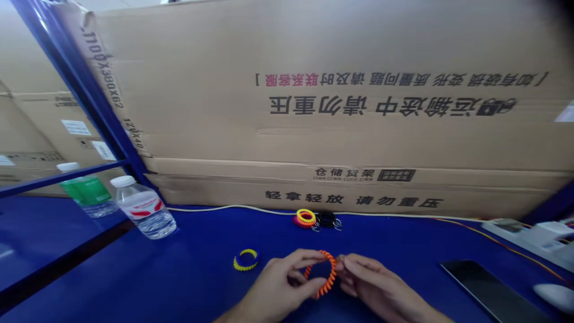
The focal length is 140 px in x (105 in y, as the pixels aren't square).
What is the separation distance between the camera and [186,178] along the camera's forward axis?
40.4 centimetres

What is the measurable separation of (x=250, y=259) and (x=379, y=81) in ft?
1.727

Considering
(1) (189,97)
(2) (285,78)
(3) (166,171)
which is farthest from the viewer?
(3) (166,171)

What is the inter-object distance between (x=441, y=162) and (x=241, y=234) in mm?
596

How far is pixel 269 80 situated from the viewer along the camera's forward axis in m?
0.267

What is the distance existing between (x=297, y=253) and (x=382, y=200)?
0.319m

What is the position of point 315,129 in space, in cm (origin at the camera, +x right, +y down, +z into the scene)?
(6.2, -9.4, 30.0)

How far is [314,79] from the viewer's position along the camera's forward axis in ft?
0.844

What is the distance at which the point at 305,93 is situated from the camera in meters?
0.269

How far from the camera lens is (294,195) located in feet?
1.390

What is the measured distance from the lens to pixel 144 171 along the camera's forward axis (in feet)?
1.388

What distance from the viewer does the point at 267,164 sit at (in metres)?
0.351

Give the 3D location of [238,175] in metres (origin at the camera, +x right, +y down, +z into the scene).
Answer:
(-0.132, 0.046, 0.386)

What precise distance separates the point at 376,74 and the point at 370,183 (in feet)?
1.000

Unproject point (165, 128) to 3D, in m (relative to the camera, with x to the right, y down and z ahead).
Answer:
(-0.288, -0.108, 0.336)

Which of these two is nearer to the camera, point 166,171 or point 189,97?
point 189,97

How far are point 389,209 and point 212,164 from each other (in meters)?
0.542

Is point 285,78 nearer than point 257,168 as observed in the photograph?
Yes

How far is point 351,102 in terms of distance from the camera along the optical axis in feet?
0.886

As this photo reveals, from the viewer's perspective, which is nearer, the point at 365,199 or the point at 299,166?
the point at 299,166

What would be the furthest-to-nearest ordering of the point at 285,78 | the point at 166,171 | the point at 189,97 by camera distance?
the point at 166,171 → the point at 189,97 → the point at 285,78

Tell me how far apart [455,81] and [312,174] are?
1.133 ft

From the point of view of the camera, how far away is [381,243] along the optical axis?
41.8 centimetres
